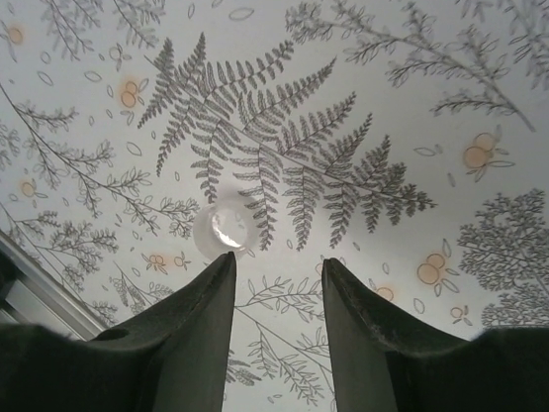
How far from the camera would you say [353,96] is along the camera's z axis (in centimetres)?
18.4

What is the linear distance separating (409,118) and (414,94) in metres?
0.011

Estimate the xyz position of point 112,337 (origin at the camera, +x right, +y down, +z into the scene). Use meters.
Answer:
(-0.030, 0.024, 0.071)

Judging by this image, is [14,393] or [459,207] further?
[459,207]

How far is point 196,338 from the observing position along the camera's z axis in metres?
0.081

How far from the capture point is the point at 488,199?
17.7cm

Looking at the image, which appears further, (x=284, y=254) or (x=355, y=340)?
(x=284, y=254)

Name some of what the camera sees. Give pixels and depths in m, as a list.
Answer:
- floral mat [410, 96]: 0.177 m

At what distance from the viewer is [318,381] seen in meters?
0.219

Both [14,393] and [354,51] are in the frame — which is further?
[354,51]

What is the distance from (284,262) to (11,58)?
198 mm

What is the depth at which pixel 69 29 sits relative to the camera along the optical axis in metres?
0.216

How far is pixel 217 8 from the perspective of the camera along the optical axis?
7.57 inches

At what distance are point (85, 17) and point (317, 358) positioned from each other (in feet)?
0.739

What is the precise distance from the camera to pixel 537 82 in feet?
0.533

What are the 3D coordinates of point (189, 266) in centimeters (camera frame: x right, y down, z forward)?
(-4.9, 3.5, 22.6)

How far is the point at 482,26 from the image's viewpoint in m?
0.164

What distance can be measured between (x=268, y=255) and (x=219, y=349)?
10.3cm
